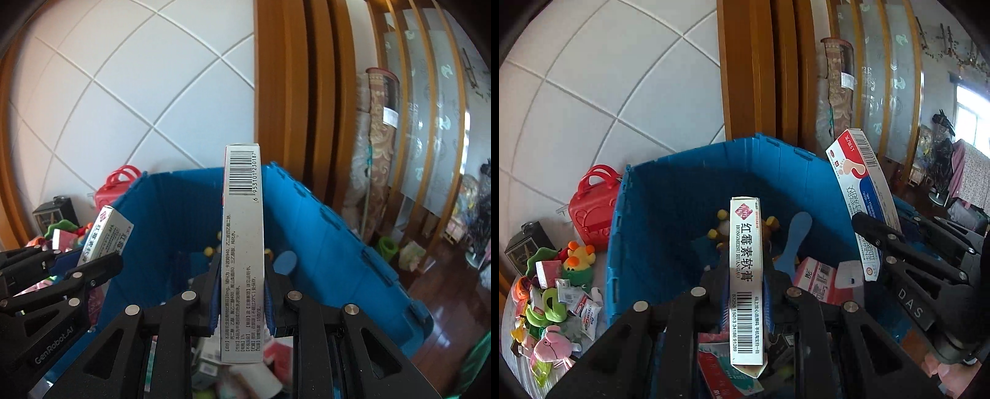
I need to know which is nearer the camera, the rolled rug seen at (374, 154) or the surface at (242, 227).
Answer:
The surface at (242, 227).
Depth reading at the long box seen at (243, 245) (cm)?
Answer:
~10.0 cm.
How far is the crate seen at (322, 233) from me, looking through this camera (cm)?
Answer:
~28.7 cm.
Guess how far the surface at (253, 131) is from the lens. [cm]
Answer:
~79.4 cm.
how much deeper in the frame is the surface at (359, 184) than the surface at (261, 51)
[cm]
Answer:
~28.2 cm.
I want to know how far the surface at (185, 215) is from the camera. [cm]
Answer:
~58.0 cm.
